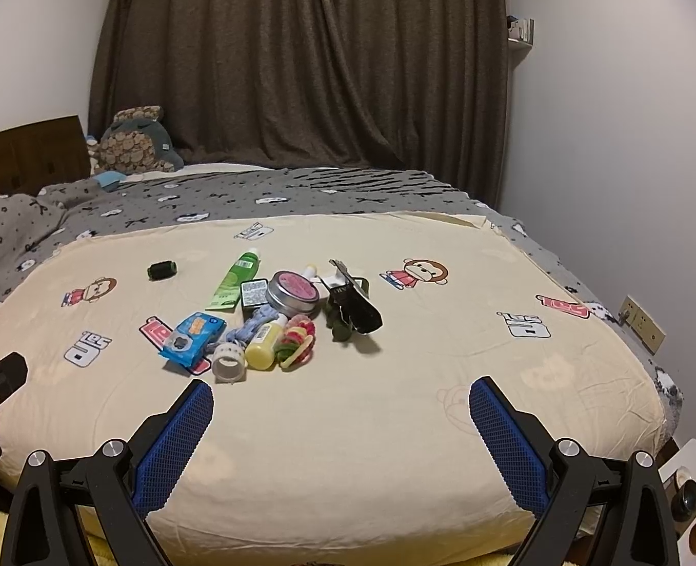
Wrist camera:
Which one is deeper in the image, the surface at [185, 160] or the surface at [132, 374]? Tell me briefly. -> the surface at [185, 160]
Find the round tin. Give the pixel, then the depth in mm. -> [295, 291], 388mm
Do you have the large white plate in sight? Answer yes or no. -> No.
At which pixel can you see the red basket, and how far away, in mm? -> I don't see a red basket.
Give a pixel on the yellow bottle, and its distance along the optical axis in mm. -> [264, 345], 313mm
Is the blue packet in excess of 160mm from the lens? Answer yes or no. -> Yes.
